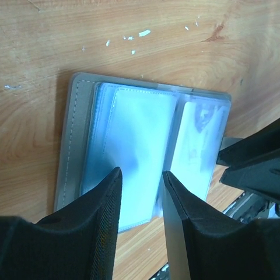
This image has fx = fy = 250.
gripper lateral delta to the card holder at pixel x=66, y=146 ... Left 3.8 cm
